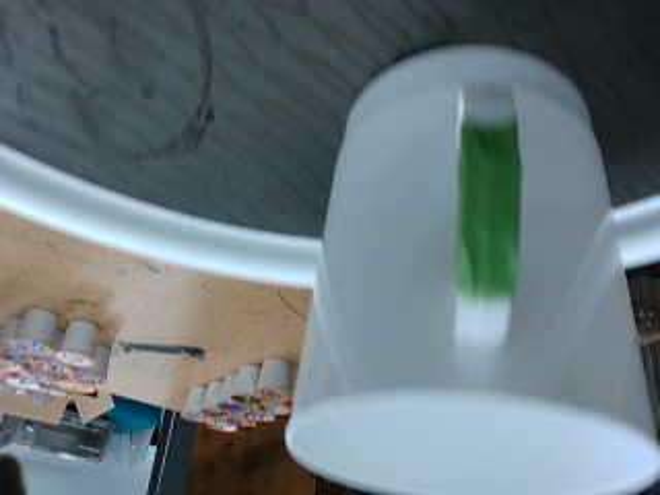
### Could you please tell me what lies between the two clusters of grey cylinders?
A thin dark stick-like object

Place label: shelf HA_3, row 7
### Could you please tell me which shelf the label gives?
Shelf HA_3

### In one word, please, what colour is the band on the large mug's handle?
Green

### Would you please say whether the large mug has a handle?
Yes, it does

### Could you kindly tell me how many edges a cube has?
A cube has twelve edges.

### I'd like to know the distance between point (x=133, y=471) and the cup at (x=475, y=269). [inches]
127.6 inches

